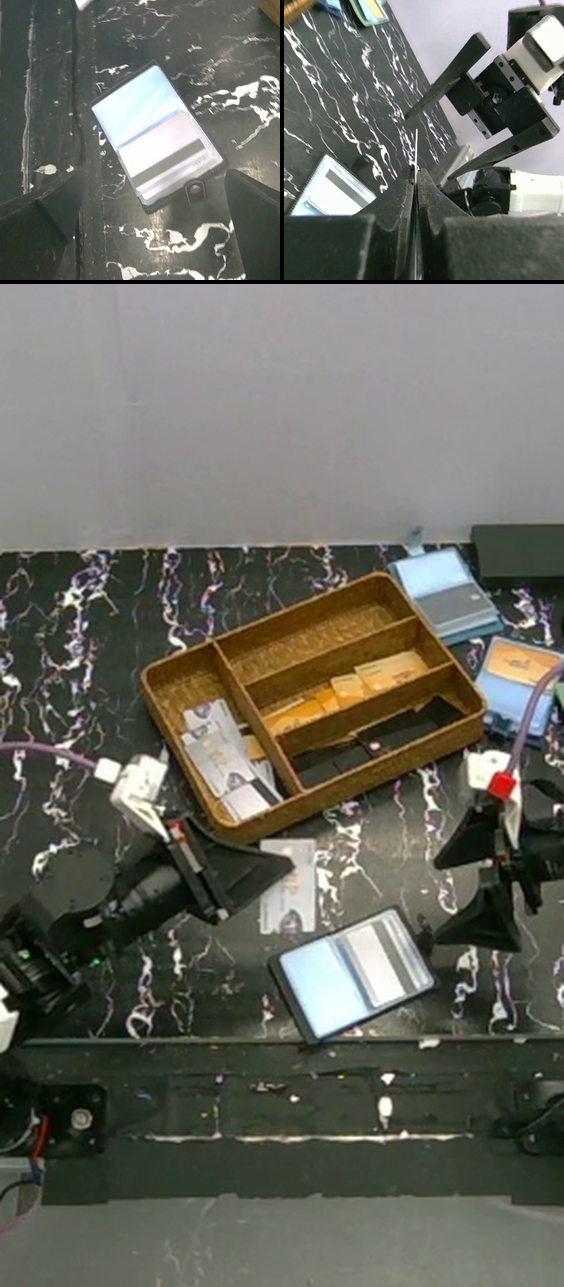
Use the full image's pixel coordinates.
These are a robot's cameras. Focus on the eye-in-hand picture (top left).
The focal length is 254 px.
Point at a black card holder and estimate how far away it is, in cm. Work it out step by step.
Pixel: (135, 110)
Edges: (118, 159), (191, 113)
Size in pixels = √((191 - 118)² + (159 - 113)²) = 86 px
Actual size ≈ 9.7 cm
Depth = focal length · actual size / size in pixels = 254 · 9.7 / 86 = 28.6 cm
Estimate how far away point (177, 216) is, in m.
0.267
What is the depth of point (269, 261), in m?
0.092
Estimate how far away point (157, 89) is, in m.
0.299
